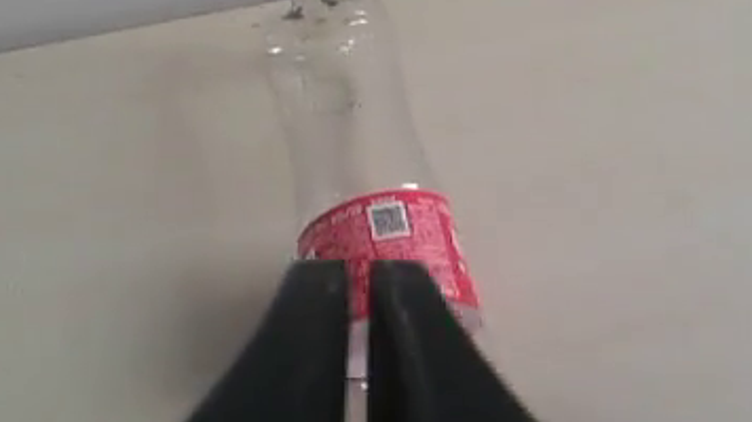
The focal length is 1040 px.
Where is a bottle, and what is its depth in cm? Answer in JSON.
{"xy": [368, 201], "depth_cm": 38.5}
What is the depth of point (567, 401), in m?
0.398
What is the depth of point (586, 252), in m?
0.436
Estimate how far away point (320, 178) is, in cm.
46.1
